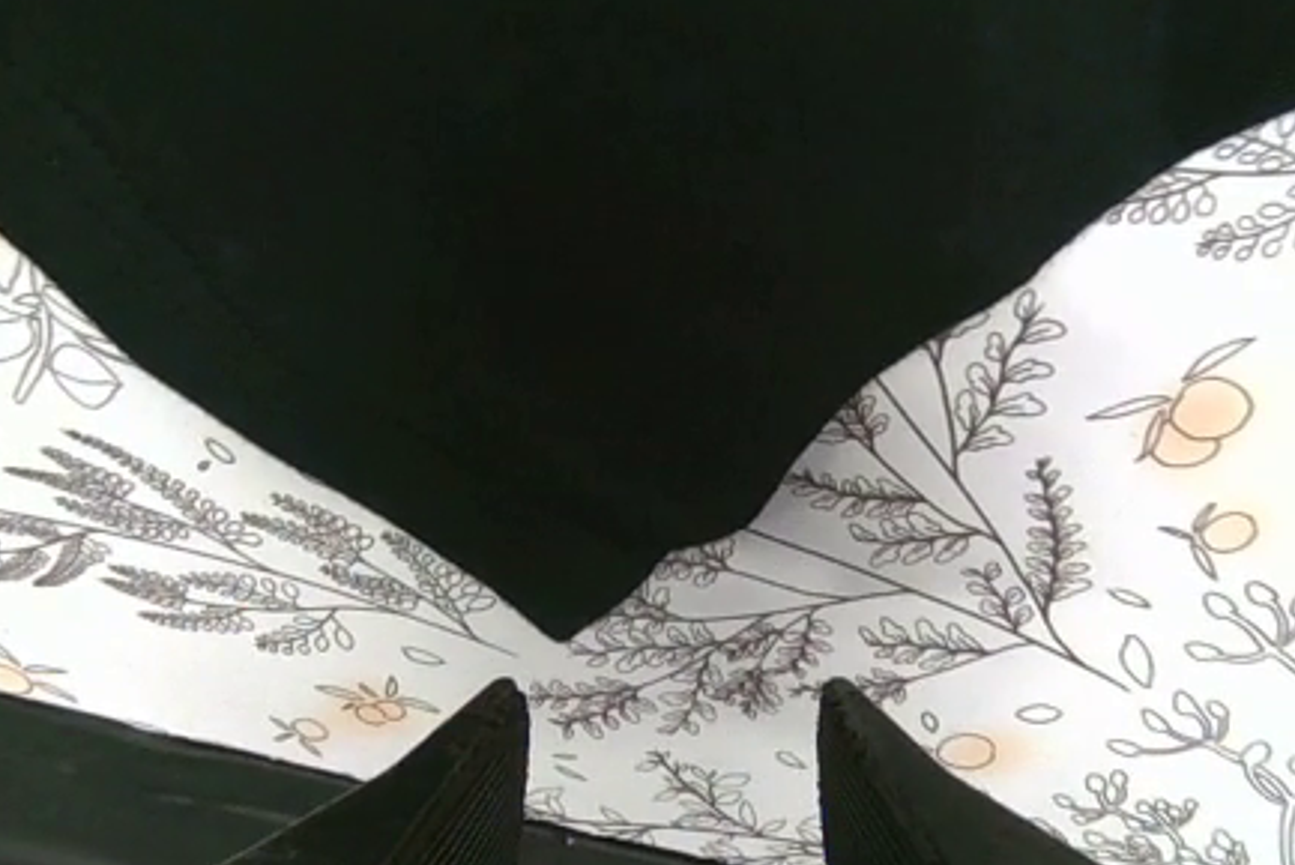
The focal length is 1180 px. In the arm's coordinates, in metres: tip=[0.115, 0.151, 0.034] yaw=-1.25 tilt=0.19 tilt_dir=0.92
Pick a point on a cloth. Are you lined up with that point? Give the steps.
Cloth: at (1221, 546)
Where the gripper would land: (688, 582)
Gap right in the picture: about 0.070 m
Gap up in the picture: about 0.013 m
Picture right, in the arm's axes = (cos(yaw), sin(yaw)) = (cos(-1.25), sin(-1.25)) = (0.315, -0.949)
Picture up, in the arm's axes = (-sin(yaw), cos(yaw)) = (0.949, 0.315)
Move = gap right * picture right + gap up * picture up = 0.070 * (0.315, -0.949) + 0.013 * (0.949, 0.315) = (0.034, -0.062) m
Goal = tip + move = (0.115, 0.151) + (0.034, -0.062) = (0.149, 0.089) m
Length of the move = sqrt(0.034^2 + (-0.062)^2) = 0.071 m
Lined up (within 0.02 m)? 0.071 >= 0.02, so no
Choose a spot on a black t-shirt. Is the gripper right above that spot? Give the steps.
Black t-shirt: at (509, 163)
Where the gripper would land: (688, 582)
Gap right in the picture: about -0.019 m
Gap up in the picture: about 0.062 m
Picture right, in the arm's axes = (cos(yaw), sin(yaw)) = (cos(-1.25), sin(-1.25)) = (0.315, -0.949)
Picture up, in the arm's axes = (-sin(yaw), cos(yaw)) = (0.949, 0.315)
Move = gap right * picture right + gap up * picture up = -0.019 * (0.315, -0.949) + 0.062 * (0.949, 0.315) = (0.053, 0.038) m
Goal = tip + move = (0.115, 0.151) + (0.053, 0.038) = (0.168, 0.189) m
Length of the move = sqrt(0.053^2 + 0.038^2) = 0.065 m
Lined up (within 0.02 m)? 0.065 >= 0.02, so no
